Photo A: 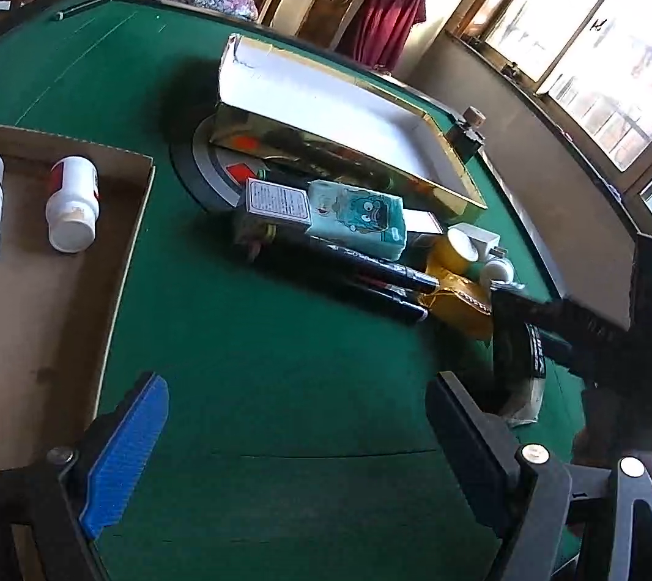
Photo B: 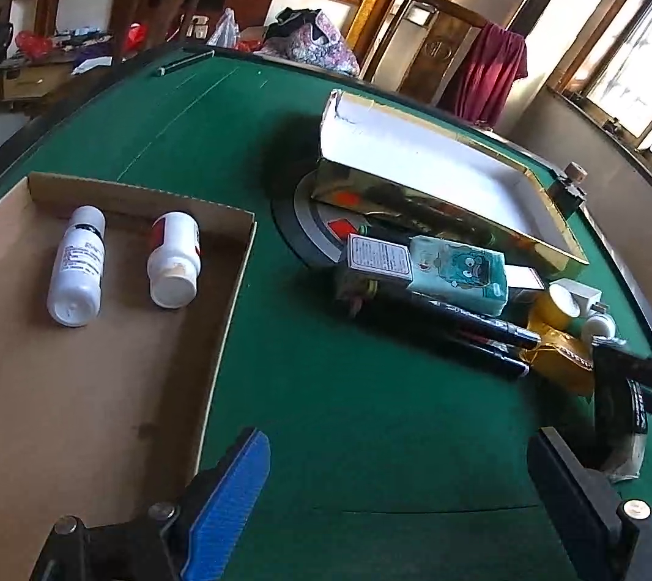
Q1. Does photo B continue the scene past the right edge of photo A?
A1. no

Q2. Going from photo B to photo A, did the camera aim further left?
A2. no

